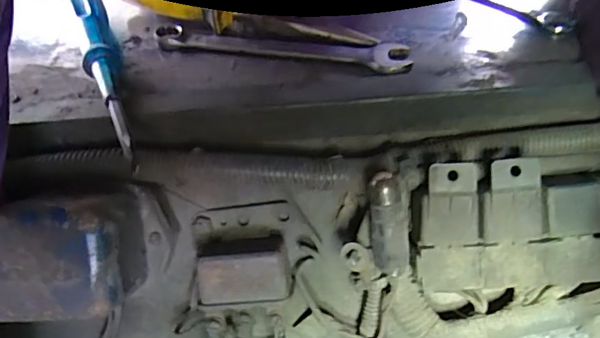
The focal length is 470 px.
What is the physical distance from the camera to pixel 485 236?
0.236 m

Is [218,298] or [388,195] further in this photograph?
[218,298]

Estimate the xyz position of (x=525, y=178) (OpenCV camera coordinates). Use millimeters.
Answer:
(106, 4, 224)

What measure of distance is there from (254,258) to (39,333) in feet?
0.512

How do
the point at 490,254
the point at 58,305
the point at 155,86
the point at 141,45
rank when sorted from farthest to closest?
1. the point at 141,45
2. the point at 155,86
3. the point at 490,254
4. the point at 58,305

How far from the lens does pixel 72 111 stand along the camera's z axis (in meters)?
0.276

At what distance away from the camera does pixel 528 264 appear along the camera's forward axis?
0.237 metres

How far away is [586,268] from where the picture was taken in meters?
0.234

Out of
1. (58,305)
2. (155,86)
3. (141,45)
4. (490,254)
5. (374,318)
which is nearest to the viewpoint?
(58,305)

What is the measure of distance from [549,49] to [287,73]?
165 millimetres

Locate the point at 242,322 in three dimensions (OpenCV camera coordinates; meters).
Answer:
(-0.031, 0.084, 0.259)

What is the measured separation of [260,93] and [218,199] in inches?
2.66

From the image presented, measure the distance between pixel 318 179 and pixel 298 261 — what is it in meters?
0.057

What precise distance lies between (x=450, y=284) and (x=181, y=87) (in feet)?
0.626

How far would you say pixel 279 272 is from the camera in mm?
251

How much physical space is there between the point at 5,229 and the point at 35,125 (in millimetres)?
76

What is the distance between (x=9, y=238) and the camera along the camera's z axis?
21.4 cm

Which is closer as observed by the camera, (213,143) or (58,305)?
(58,305)

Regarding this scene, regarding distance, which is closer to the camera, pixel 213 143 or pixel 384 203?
pixel 384 203

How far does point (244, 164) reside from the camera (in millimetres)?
256

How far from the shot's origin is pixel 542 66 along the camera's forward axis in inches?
10.46

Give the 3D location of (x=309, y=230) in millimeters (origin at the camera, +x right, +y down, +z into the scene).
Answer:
(5, 36, 280)

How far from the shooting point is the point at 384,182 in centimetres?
23.1
